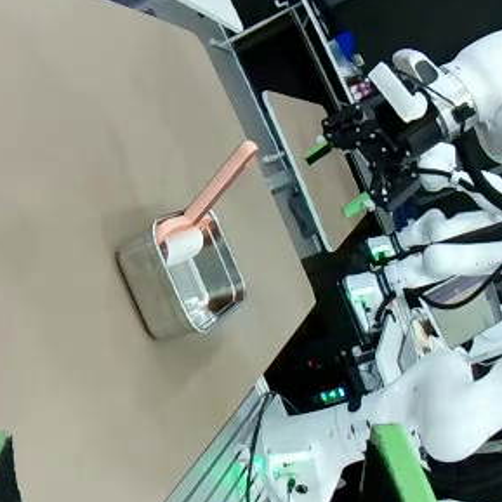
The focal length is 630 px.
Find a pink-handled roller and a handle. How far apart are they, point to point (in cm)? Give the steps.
Pink-handled roller: at (178, 233), depth ≈ 67.7 cm
Handle: at (240, 158), depth ≈ 66.3 cm
Offset in the image plane ≈ 10.4 cm
Depth offset = 67.7 - 66.3 = 1.4 cm
Straight-line distance = sqrt(offset in the image plane^2 + depth offset^2) = sqrt(10.4^2 + 1.4^2) = 10.5 cm
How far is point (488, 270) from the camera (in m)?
2.052
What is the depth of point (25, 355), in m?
0.474
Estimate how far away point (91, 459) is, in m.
0.493
